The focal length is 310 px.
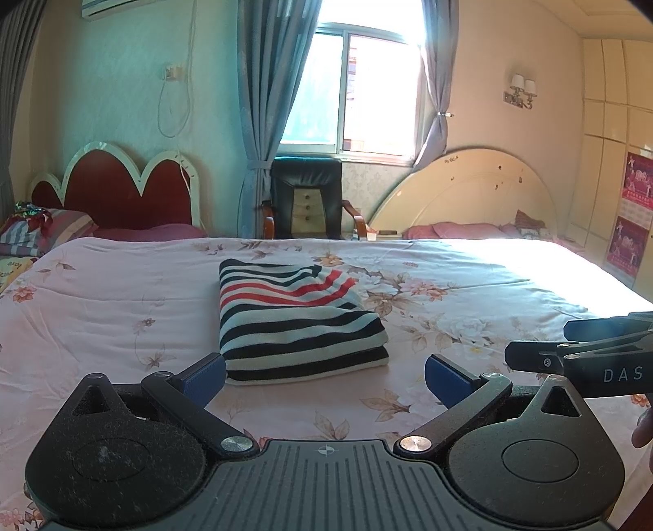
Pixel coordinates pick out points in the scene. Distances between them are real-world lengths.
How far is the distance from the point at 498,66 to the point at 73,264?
274.1cm

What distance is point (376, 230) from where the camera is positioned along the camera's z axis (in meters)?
2.097

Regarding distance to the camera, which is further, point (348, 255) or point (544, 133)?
point (544, 133)

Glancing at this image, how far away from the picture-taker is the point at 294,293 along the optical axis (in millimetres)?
496

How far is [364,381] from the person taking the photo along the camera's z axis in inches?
14.73

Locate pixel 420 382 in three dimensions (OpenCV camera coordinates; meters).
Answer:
(0.124, 0.130, 0.373)

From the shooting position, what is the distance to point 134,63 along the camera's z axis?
127.3 cm

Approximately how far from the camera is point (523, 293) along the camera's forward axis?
0.623 m

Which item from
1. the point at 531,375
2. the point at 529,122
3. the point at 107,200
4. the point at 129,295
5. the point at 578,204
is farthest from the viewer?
the point at 578,204

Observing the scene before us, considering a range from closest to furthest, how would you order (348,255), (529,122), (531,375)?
(531,375), (348,255), (529,122)

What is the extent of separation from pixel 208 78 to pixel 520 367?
2010 millimetres

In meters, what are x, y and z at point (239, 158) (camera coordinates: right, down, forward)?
(-0.541, -0.775, 1.747)

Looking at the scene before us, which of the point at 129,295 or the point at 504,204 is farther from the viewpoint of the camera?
the point at 504,204

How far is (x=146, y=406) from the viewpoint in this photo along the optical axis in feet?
0.274

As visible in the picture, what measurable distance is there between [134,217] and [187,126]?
2.204 feet

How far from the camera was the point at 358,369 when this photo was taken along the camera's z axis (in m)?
0.393

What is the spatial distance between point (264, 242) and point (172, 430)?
71.3 centimetres

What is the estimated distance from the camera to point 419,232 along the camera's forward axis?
2.052 metres

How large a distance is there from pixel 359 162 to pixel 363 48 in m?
0.826

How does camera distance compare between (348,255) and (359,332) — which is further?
(348,255)

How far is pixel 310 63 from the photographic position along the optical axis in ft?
5.152

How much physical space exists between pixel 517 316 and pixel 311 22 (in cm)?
186.3

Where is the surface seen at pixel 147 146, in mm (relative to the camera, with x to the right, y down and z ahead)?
(-1133, -868, 1558)
